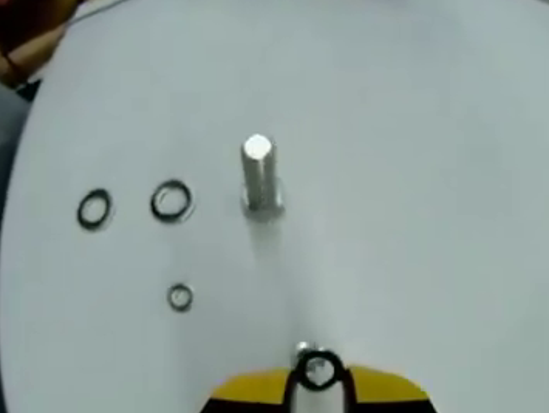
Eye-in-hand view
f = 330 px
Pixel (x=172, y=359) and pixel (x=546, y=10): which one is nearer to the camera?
Pixel (x=172, y=359)
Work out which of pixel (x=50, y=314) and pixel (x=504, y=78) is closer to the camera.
Pixel (x=50, y=314)
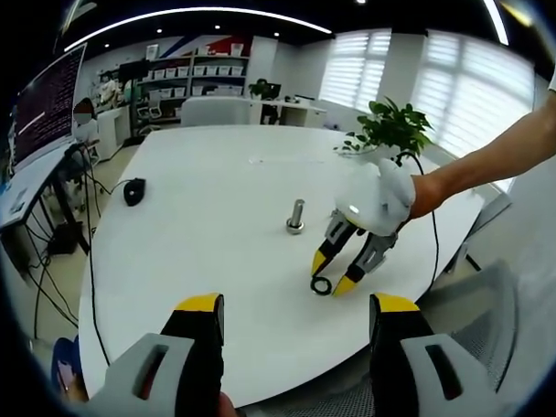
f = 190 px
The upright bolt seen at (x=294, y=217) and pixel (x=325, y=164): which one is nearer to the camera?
The upright bolt seen at (x=294, y=217)
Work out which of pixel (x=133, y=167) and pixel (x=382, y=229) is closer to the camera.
Pixel (x=382, y=229)
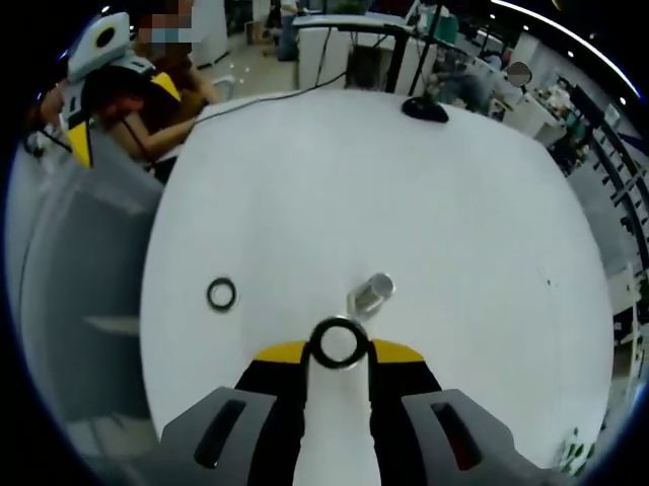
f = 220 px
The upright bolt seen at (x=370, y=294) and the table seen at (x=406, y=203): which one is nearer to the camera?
The upright bolt
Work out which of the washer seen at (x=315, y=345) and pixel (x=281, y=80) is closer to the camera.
The washer seen at (x=315, y=345)
